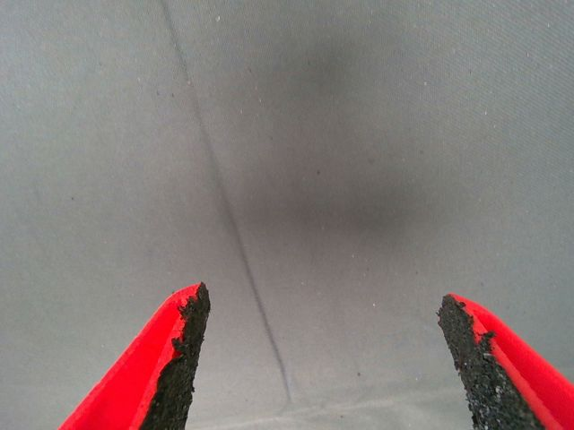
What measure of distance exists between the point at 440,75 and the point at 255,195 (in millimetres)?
95

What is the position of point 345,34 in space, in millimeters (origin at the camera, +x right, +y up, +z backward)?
(21, 73, -136)

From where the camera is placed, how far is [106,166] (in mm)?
157

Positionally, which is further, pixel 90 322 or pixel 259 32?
pixel 90 322

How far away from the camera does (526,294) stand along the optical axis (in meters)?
0.201

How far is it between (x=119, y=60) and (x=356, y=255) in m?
0.140

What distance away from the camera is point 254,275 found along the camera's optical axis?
187 millimetres

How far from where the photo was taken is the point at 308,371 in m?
0.225

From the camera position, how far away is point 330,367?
0.735ft

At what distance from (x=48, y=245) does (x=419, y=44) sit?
19.6cm

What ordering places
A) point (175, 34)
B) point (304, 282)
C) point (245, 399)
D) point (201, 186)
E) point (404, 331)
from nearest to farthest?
point (175, 34) → point (201, 186) → point (304, 282) → point (404, 331) → point (245, 399)

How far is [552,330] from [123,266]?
25.7 cm

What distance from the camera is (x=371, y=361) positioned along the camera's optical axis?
0.223 metres

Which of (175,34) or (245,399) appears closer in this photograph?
(175,34)

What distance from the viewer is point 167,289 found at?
0.623 feet

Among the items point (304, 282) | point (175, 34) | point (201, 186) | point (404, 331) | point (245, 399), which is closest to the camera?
point (175, 34)

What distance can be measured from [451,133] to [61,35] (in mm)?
165

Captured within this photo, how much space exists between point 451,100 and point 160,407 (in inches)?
5.94

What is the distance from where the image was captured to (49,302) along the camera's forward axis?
192 mm

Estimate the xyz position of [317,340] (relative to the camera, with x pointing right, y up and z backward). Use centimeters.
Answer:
(1.5, -7.5, -21.3)

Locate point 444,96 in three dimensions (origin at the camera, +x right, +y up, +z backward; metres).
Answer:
(0.064, 0.052, -0.147)

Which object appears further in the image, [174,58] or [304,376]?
[304,376]

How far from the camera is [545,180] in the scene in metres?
0.167
